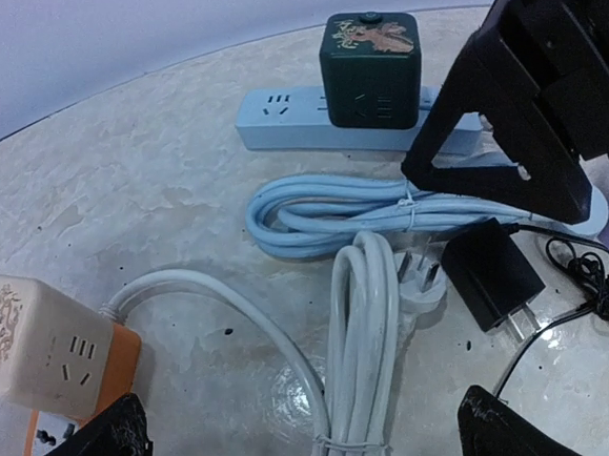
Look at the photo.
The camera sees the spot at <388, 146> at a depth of 0.247 m.
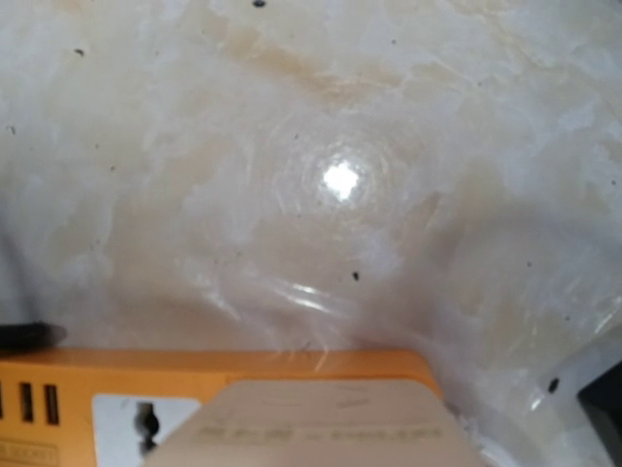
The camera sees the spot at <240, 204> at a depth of 0.162 m.
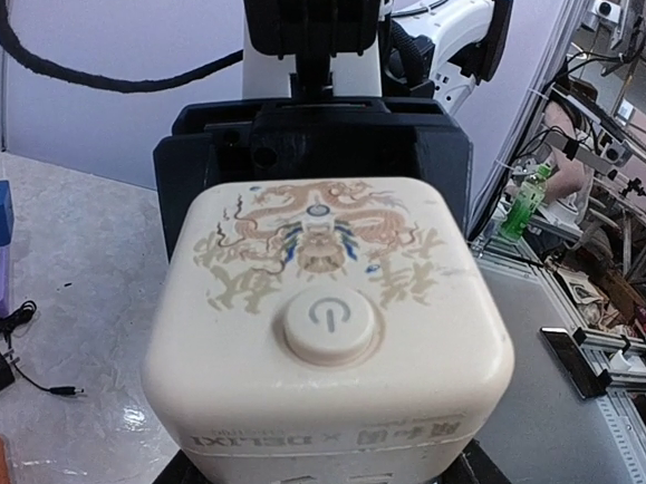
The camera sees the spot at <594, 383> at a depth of 0.536 m.
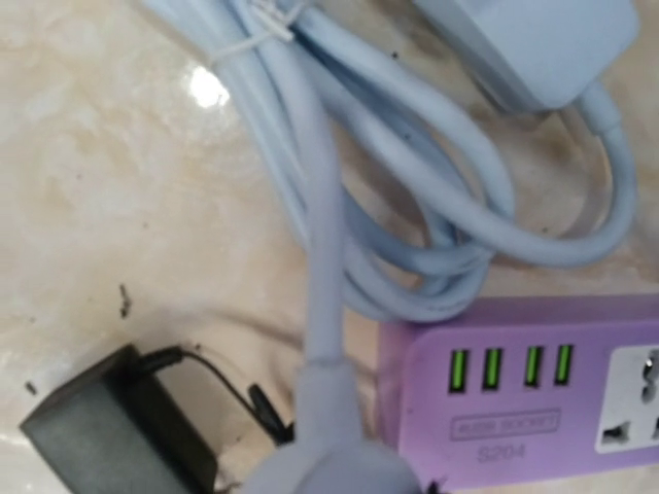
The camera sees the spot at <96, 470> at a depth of 0.131 m.
